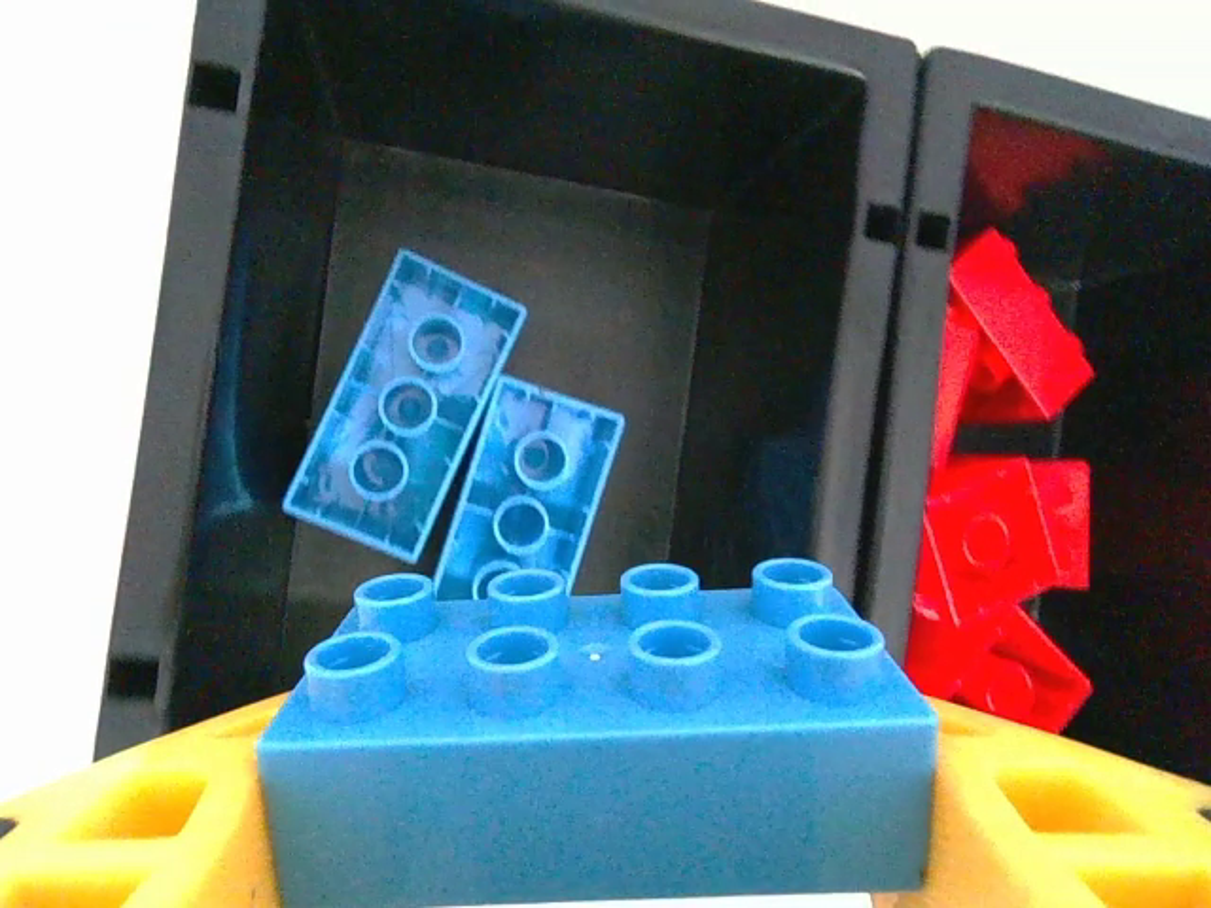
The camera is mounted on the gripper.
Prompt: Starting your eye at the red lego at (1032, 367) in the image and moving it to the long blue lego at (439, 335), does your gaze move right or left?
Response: left

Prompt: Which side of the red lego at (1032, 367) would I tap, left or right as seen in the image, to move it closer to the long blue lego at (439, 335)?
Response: right

